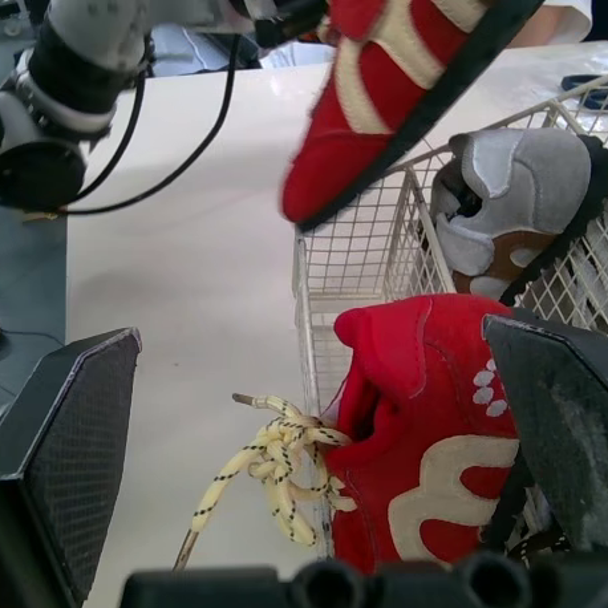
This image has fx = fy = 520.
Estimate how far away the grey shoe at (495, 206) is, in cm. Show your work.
True size ≈ 7.3 cm
Opposite edges: (431, 191), (585, 229)
Size in pixels = √((585 − 431)² + (229 − 191)²) = 159 px
Depth = focal length × true size ÷ size in pixels = 520 × 7.3 ÷ 159 = 23.9 cm
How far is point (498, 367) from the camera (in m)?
0.100
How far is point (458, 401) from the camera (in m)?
0.146
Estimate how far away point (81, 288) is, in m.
0.415
